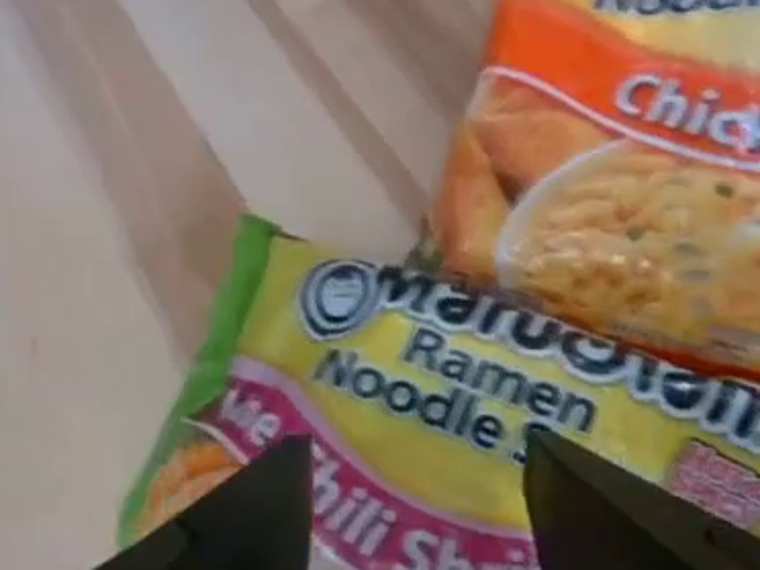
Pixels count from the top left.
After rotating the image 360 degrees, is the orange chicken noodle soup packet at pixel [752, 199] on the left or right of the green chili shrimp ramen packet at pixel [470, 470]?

right

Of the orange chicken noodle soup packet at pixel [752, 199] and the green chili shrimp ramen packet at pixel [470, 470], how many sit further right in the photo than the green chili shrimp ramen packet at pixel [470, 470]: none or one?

one

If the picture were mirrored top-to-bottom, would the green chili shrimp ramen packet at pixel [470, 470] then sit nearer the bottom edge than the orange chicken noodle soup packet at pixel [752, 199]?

no

